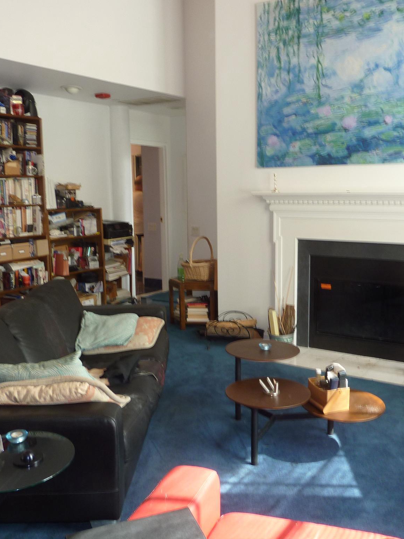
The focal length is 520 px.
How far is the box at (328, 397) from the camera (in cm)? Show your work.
Edges: (310, 396), (350, 396)
True size ≈ 22.2 cm
Size in pixels = 350 − 310 = 40 px
Depth = focal length × true size ÷ size in pixels = 520 × 22.2 ÷ 40 = 288.6 cm
